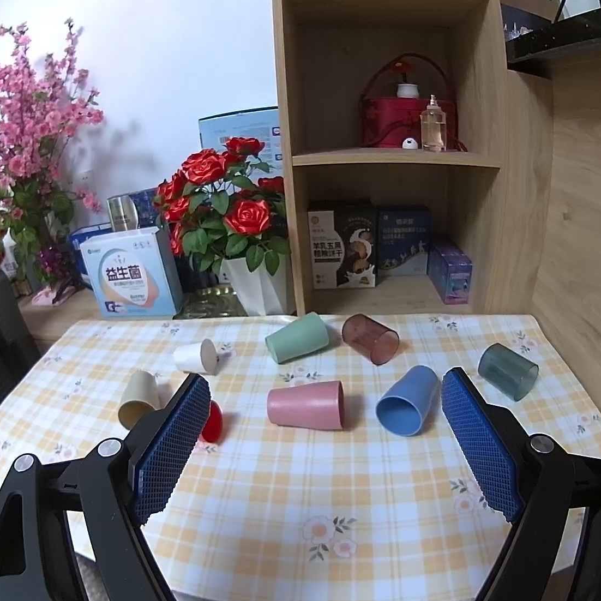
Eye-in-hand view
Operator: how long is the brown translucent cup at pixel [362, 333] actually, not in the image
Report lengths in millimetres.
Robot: The object referred to as the brown translucent cup at pixel [362, 333] is roughly 110 millimetres long.
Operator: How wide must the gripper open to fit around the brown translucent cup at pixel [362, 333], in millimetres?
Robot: The brown translucent cup at pixel [362, 333] is roughly 66 millimetres across.
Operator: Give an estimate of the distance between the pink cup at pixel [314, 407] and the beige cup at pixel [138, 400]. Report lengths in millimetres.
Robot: The direct distance between the pink cup at pixel [314, 407] and the beige cup at pixel [138, 400] works out to 268 millimetres.
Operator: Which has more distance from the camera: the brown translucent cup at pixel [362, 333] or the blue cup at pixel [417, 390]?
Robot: Seen from the camera, of the blue cup at pixel [417, 390] and the brown translucent cup at pixel [362, 333] the further one is the brown translucent cup.
